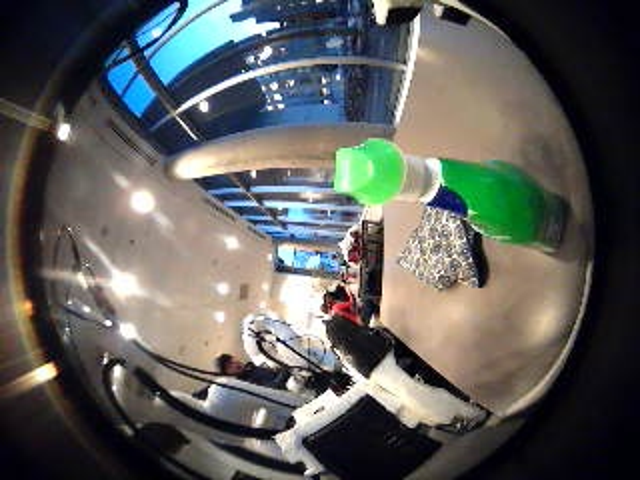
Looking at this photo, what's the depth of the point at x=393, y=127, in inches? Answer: Estimated at 54.7 in.
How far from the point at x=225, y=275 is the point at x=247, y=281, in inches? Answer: roughly 43.1 in
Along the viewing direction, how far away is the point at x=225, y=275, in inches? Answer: 155.6 in, roughly.
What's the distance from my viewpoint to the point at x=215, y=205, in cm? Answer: The camera is 359.6 cm from the point at x=215, y=205.
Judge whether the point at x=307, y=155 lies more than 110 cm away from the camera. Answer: yes
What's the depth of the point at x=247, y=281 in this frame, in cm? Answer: I'd say 493.3 cm.
